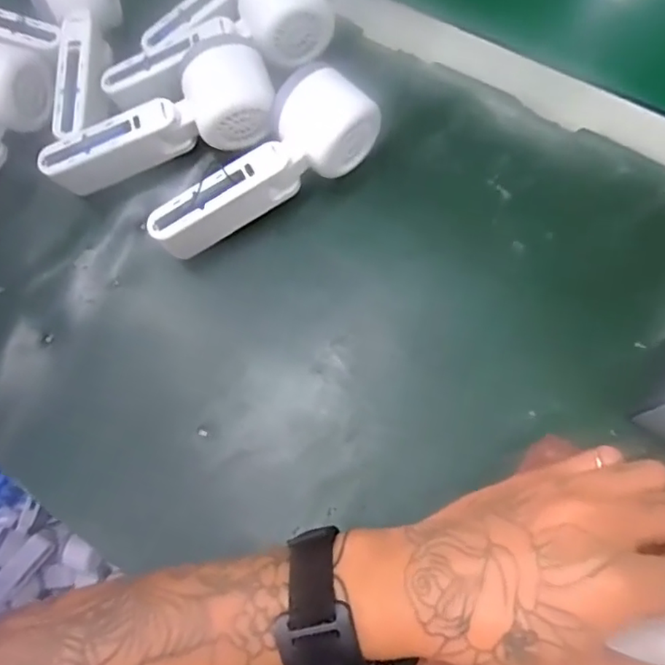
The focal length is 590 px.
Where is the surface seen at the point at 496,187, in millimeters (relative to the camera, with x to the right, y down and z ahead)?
(112, -99, 398)

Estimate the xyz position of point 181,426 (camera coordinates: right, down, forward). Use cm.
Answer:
(-9.5, 5.9, 36.9)

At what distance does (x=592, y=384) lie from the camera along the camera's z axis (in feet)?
1.175

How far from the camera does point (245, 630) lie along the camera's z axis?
0.263 metres

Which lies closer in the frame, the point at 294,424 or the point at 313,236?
the point at 294,424

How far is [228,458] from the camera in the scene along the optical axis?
364 millimetres

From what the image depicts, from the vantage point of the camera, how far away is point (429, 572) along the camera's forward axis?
257mm

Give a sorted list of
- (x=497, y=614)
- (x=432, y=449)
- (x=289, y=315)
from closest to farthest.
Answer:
(x=497, y=614) < (x=432, y=449) < (x=289, y=315)

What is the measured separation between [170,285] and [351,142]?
0.155 m

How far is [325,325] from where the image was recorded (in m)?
0.389

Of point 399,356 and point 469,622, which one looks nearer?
point 469,622

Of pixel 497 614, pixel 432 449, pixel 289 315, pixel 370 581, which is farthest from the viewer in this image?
pixel 289 315

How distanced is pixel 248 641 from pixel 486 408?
18.6cm

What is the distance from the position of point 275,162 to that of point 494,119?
0.516 ft

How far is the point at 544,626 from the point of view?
0.750ft

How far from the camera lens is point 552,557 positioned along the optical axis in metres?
0.234

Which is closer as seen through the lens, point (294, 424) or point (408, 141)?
point (294, 424)

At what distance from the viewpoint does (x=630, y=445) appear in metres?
0.341

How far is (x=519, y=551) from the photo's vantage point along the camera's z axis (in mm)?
242

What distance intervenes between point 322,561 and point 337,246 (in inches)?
8.32

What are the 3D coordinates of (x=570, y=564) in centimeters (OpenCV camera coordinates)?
(9.4, 9.2, 23.0)

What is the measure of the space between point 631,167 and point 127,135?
13.02 inches

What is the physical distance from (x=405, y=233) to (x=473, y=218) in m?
0.047
